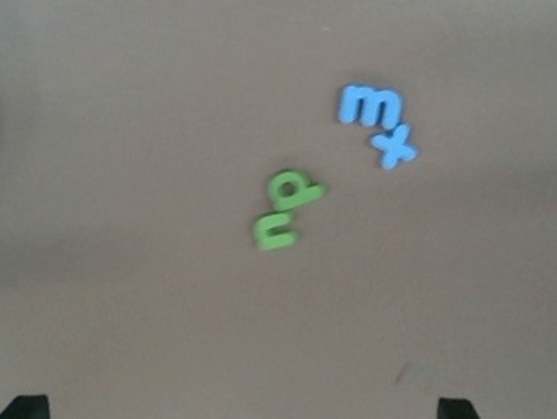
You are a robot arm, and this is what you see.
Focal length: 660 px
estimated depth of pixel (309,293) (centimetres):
45.7
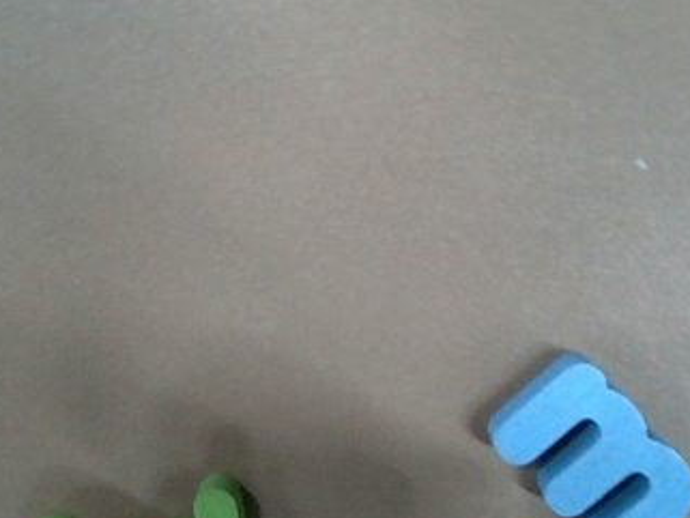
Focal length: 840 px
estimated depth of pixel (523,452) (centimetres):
15.4
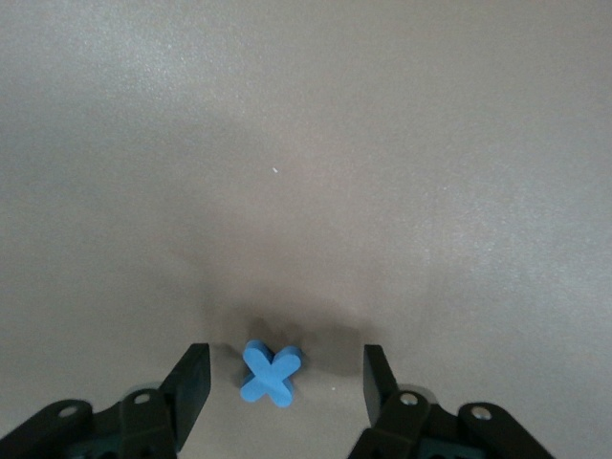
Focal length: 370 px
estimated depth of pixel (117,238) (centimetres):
15.6
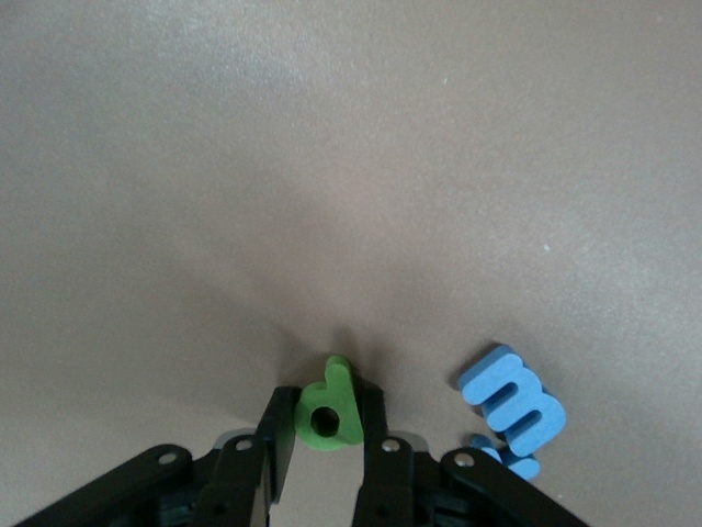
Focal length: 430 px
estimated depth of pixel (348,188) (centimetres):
14.3
